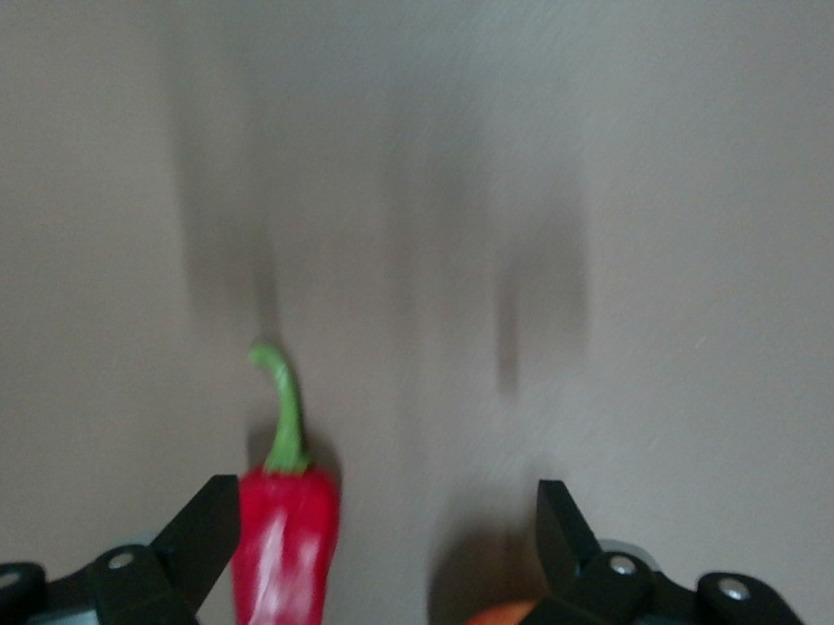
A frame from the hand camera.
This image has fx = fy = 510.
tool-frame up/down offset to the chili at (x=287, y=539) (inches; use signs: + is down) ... 0.9
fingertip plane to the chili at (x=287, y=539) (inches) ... 0.8
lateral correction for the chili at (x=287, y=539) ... left
